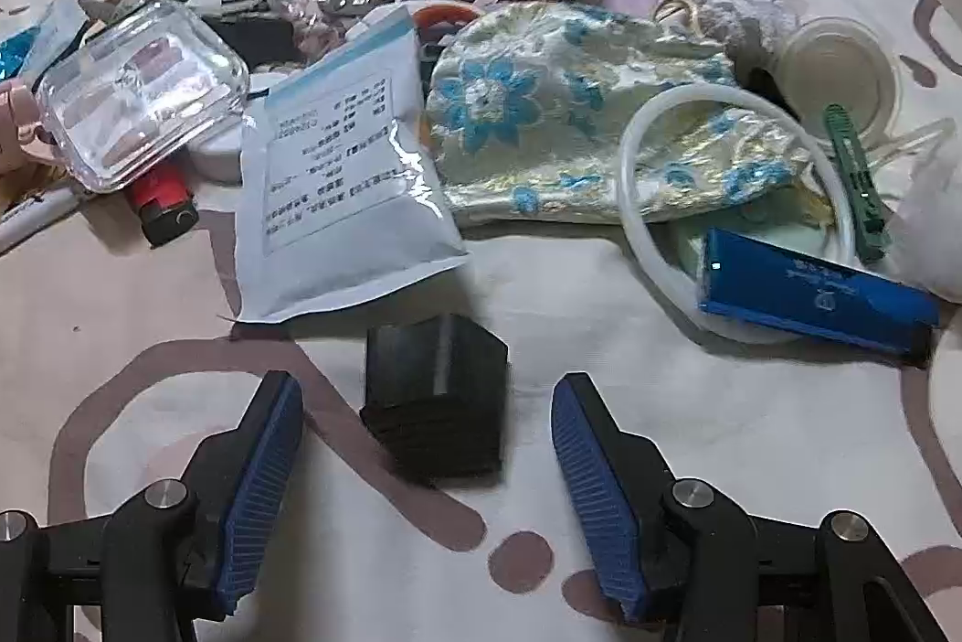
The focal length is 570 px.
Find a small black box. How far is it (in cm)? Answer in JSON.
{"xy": [437, 373], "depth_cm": 9.9}
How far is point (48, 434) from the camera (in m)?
0.128
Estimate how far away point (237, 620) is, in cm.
9.4
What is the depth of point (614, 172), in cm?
14.5
